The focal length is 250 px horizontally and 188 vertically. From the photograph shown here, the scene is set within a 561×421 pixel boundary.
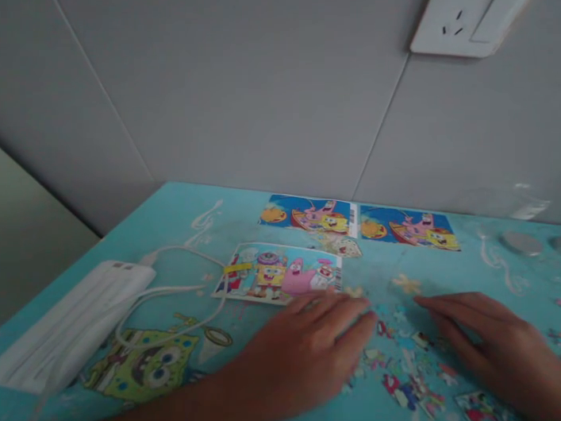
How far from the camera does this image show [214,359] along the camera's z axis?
10.14 inches

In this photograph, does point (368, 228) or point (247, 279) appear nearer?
point (247, 279)

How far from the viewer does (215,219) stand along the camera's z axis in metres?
0.419

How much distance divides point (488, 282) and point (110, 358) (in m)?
0.462

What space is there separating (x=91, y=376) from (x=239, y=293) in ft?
0.519

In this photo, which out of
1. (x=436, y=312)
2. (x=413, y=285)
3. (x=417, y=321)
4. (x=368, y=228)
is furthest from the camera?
(x=368, y=228)

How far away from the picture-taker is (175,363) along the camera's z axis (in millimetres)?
255

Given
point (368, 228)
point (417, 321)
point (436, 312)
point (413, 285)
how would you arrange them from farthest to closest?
point (368, 228), point (413, 285), point (417, 321), point (436, 312)

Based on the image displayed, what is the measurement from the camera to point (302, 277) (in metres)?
0.316

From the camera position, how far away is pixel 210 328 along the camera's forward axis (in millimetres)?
280

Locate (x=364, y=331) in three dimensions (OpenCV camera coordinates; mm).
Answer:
(76, 143, 222)

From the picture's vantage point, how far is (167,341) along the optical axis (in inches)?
10.69

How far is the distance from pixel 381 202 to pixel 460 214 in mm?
143

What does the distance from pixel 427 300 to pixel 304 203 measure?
0.869ft

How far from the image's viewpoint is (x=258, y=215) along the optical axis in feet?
1.409

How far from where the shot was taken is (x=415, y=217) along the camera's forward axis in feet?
1.399

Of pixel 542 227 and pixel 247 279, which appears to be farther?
pixel 542 227

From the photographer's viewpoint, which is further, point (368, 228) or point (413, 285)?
point (368, 228)

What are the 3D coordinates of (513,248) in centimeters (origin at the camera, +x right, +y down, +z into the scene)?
(36.9, 8.0, 37.3)

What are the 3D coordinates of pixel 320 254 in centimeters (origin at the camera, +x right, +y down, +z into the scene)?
(5.8, 8.2, 34.9)

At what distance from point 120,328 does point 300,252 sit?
226 millimetres

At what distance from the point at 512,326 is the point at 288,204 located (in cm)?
34.0

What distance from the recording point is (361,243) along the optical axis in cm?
37.7
